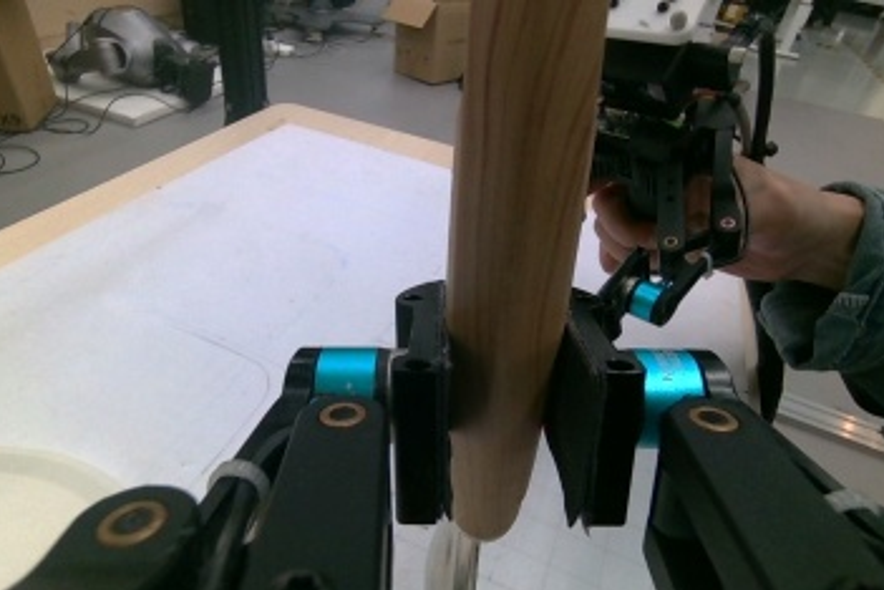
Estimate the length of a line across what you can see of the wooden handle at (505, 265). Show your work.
Physical size ≈ 1.8 cm
Endpoints: (449, 259), (569, 272)
Apparent size = √((569 − 449)² + (272 − 259)²) = 121 px
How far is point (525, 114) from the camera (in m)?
0.071
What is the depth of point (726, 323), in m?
0.435
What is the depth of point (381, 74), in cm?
289.3
